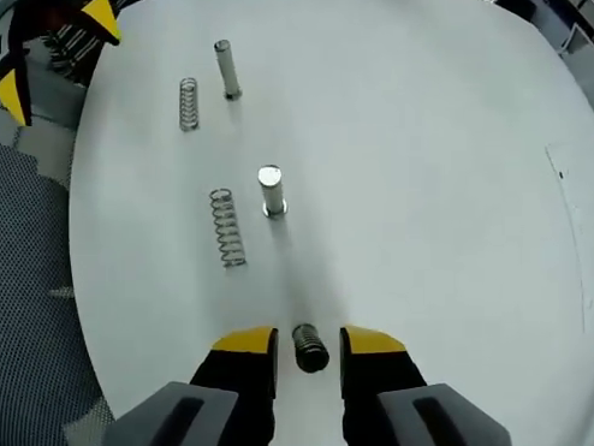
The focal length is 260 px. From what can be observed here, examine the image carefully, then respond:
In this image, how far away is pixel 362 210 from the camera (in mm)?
184

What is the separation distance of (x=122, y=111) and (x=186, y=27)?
0.15m

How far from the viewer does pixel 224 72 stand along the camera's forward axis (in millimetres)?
164

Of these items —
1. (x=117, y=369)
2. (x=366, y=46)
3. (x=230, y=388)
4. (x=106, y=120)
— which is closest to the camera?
(x=230, y=388)

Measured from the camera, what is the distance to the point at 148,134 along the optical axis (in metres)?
0.19

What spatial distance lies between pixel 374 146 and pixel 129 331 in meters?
0.25

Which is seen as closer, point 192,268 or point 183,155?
point 192,268

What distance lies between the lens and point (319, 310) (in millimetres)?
165

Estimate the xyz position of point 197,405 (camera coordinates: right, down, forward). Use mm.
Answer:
(-27, 50, 52)

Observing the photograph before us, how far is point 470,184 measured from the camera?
0.647 ft

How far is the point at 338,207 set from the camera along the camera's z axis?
0.18 m

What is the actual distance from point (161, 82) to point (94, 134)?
0.09m

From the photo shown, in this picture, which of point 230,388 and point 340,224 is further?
point 340,224

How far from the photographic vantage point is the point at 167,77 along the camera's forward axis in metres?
0.21

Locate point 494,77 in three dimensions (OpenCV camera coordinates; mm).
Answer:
(301, -221, 251)

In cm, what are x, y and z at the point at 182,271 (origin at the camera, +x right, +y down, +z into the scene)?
(-8.2, 3.4, 16.6)

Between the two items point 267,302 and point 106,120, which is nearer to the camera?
point 267,302

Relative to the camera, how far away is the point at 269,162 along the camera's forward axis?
0.19m

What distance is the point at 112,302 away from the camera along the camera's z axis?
156 mm

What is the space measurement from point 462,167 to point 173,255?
0.849 ft

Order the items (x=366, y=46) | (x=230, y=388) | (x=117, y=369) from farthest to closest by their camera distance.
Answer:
(x=366, y=46), (x=117, y=369), (x=230, y=388)

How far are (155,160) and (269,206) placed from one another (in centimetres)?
11.4

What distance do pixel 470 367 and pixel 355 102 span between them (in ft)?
0.85
